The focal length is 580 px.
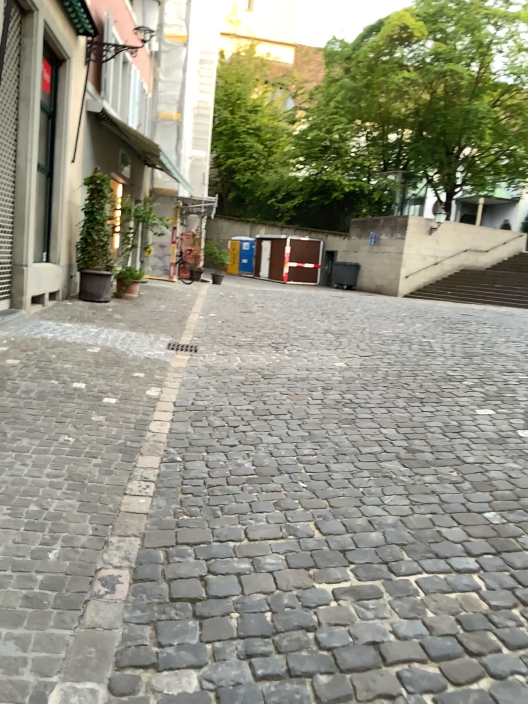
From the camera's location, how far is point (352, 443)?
13.7 feet

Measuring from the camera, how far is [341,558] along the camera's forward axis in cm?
270

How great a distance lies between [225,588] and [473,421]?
307cm

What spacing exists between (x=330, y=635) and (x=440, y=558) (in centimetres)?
79

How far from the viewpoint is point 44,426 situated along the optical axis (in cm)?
394

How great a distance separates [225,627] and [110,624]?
432 mm

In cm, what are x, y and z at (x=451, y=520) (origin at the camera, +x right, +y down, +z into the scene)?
(99, 90, 310)

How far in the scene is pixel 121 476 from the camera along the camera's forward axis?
3.39 m

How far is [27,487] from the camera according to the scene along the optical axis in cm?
310

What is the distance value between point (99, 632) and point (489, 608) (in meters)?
1.54

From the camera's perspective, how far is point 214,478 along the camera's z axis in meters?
3.48

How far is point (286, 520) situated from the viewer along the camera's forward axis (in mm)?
3035

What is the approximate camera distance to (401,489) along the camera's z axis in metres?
3.44

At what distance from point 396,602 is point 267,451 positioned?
1.68 metres

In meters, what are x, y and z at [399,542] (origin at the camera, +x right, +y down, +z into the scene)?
(0.65, 0.94, 2.86)

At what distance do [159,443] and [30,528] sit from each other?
129 centimetres

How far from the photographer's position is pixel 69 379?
16.4 feet

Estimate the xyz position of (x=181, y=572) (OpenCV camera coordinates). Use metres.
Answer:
(-0.36, 0.97, 2.54)
